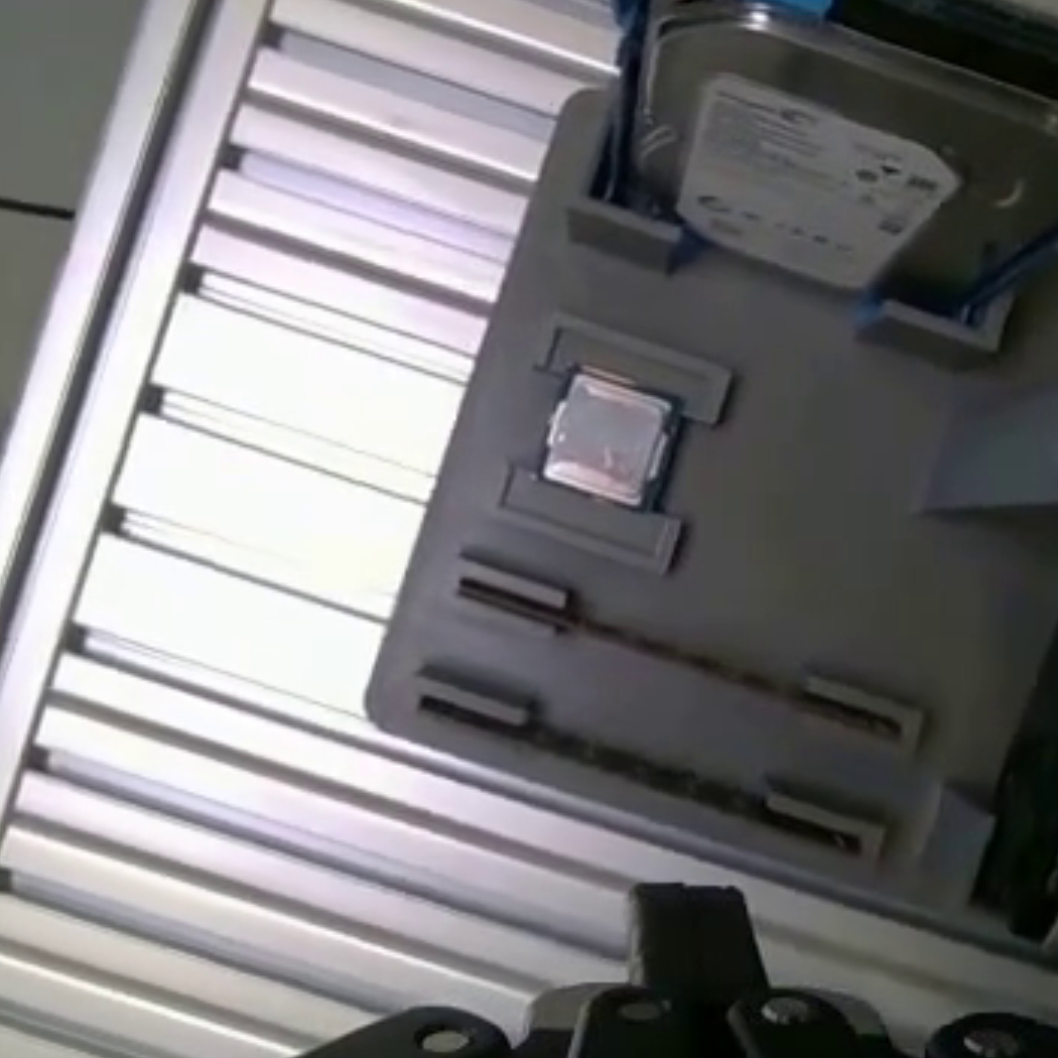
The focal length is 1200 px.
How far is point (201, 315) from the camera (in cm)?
36.9
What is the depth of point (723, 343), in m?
0.362
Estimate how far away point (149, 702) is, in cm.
37.2
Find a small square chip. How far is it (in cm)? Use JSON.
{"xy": [612, 433], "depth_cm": 35.2}
